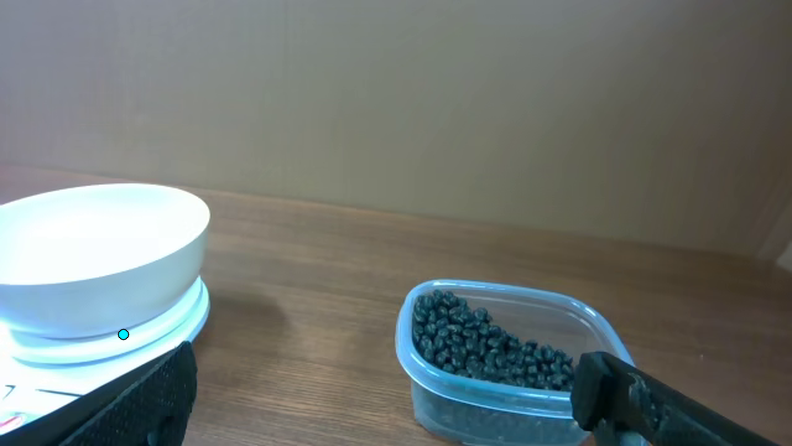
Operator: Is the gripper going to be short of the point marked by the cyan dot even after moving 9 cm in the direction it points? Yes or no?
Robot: yes
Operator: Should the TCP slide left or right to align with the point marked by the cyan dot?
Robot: Left for the point marked by the cyan dot.
